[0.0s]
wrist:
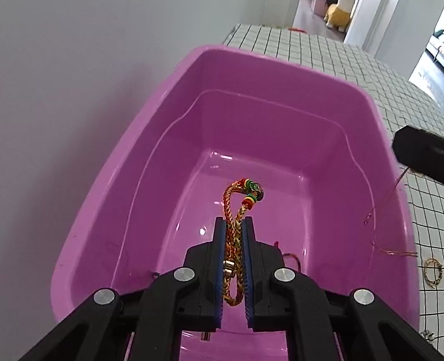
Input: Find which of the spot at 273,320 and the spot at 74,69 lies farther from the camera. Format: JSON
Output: {"result": "spot at 74,69"}
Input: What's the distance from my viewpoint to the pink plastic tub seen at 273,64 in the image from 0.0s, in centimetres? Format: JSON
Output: {"result_cm": 30.4}
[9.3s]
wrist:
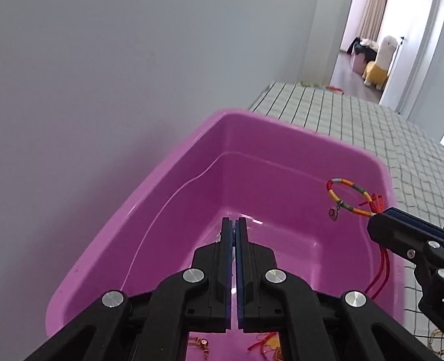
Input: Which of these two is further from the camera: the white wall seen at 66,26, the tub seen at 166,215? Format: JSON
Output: {"result": "tub"}
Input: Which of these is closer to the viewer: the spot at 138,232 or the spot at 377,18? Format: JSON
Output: {"result": "spot at 138,232"}
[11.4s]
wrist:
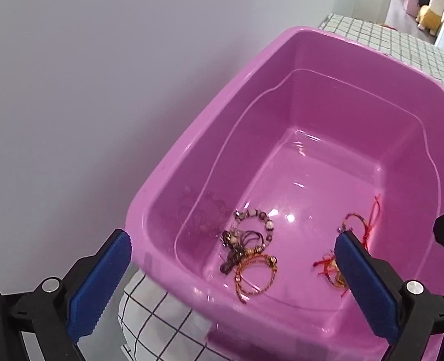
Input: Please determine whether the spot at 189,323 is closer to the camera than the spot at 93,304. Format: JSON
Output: {"result": false}
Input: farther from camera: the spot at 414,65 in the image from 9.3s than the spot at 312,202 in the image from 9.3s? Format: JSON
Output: {"result": true}
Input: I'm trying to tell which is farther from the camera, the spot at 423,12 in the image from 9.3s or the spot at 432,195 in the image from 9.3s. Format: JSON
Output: {"result": "spot at 423,12 in the image from 9.3s"}
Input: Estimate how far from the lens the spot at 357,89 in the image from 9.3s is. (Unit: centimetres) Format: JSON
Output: {"result_cm": 303.3}
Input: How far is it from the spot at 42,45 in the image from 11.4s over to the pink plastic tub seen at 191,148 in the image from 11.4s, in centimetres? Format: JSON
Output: {"result_cm": 13.1}
